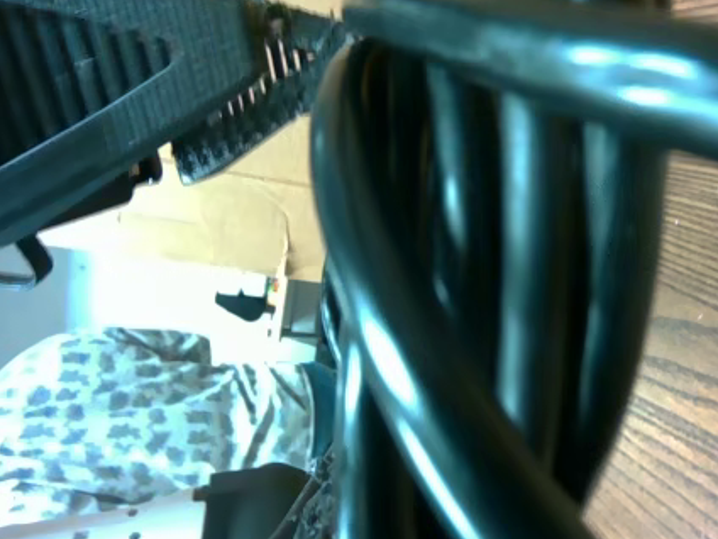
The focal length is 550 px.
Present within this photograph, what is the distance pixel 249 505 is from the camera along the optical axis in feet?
1.124

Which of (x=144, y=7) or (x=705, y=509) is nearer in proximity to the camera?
(x=144, y=7)

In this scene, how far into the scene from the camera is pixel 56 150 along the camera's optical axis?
105mm

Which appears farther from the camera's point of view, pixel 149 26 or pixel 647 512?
pixel 647 512

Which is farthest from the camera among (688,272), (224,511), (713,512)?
(224,511)

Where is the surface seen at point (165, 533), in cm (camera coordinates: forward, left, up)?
(33.1, 10.9, -15.0)

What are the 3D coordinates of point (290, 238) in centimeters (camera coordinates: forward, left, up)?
(89.0, 10.5, 5.0)

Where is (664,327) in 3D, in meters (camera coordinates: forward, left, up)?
(0.216, -0.127, -0.024)

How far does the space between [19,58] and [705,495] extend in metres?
0.238

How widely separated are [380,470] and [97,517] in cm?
34.4

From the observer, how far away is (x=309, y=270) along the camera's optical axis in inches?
36.01

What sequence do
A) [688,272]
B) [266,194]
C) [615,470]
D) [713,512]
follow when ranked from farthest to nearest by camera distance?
1. [266,194]
2. [615,470]
3. [688,272]
4. [713,512]

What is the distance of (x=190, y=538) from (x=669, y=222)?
0.997ft

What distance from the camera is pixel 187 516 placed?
13.38 inches

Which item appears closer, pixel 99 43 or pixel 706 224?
pixel 99 43

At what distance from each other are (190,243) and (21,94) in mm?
759

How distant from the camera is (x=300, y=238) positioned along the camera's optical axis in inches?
35.20

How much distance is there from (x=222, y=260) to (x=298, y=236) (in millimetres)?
121

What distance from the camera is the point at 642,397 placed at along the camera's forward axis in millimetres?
224

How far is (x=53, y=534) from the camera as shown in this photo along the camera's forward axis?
33.4cm

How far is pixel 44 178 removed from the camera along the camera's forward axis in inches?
4.24

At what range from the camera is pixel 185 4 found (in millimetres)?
99
